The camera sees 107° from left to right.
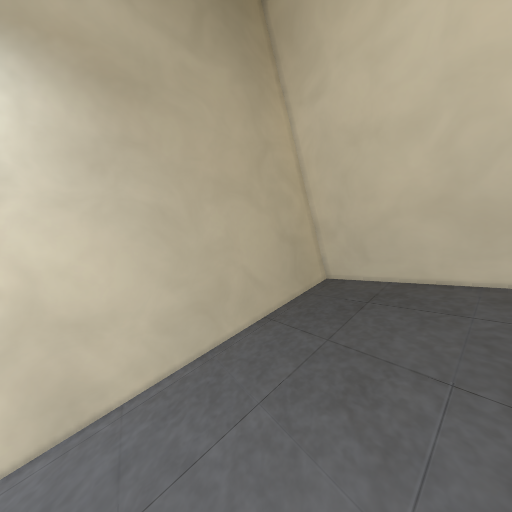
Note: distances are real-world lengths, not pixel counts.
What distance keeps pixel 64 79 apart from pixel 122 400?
1.69 metres

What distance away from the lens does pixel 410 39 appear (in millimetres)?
1087

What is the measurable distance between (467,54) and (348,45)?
721mm

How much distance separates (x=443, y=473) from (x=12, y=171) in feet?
6.03

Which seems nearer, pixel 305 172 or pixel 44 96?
pixel 44 96

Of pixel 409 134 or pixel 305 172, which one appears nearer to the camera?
pixel 409 134

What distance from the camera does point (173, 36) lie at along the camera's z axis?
126.5 centimetres

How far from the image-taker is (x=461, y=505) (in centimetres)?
41.3

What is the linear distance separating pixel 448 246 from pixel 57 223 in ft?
7.31

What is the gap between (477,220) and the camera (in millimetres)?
1088

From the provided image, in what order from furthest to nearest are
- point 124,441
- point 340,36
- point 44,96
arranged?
point 340,36
point 44,96
point 124,441

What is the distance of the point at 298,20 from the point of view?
1.52 m

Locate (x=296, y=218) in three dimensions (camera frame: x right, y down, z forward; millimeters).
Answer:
(396, -367, 1840)

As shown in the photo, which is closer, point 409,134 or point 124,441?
point 124,441

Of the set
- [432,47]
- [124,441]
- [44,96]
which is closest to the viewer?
[124,441]

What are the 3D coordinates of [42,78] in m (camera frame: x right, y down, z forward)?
(-1.029, -0.855, 0.906)

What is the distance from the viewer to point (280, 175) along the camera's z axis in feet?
5.74

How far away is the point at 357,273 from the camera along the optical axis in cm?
175.9

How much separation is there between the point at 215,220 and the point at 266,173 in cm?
67.4

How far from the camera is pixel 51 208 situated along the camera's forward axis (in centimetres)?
90.1

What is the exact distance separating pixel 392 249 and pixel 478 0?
1295 millimetres

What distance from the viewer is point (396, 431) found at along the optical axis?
0.57 metres

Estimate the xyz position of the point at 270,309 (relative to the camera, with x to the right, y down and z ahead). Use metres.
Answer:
(0.124, 0.457, 1.605)
